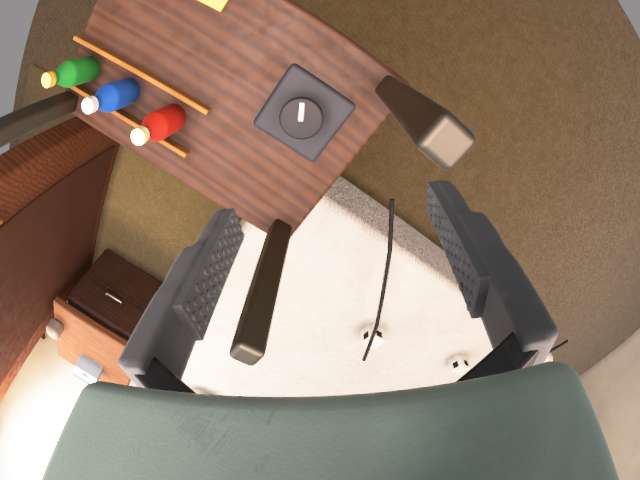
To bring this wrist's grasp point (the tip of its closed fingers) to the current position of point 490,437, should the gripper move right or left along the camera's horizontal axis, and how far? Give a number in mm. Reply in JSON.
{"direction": "right", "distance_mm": 16}

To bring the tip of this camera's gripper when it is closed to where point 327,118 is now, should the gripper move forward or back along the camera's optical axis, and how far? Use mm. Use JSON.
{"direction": "forward", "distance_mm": 375}

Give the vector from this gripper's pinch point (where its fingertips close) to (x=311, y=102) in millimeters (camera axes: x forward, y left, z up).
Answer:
(331, 18, 198)

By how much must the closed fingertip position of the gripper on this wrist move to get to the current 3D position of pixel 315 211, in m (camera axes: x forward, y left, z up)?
(1.011, 0.021, 0.089)

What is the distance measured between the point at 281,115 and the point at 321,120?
63 millimetres

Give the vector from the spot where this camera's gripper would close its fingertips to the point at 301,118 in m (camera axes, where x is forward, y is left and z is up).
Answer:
(0.342, 0.033, 0.176)

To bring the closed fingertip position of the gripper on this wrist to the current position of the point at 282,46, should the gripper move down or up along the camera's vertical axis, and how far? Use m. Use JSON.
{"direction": "up", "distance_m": 0.297}

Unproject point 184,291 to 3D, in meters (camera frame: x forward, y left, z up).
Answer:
(0.091, 0.041, -0.016)

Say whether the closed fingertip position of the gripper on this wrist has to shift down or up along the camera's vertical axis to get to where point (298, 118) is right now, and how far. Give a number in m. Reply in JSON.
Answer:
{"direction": "up", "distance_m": 0.176}

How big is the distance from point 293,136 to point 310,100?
6.5cm

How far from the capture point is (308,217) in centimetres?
116.1

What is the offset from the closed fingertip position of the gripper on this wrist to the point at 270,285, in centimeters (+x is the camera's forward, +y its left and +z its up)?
(35.2, 8.0, -8.2)

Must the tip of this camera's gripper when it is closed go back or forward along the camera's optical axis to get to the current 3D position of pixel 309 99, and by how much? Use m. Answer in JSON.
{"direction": "forward", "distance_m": 0.330}

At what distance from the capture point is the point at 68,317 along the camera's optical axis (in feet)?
4.216

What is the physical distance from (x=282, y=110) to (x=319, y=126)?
6.3 centimetres

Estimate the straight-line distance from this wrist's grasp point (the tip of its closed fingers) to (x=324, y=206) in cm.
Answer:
100.8

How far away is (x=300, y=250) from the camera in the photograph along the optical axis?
1245 mm

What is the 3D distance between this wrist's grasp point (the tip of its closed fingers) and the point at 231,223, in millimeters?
42

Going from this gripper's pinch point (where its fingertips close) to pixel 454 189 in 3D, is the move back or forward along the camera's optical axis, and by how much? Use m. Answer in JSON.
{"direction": "back", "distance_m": 0.020}

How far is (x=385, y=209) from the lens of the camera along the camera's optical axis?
4.731ft
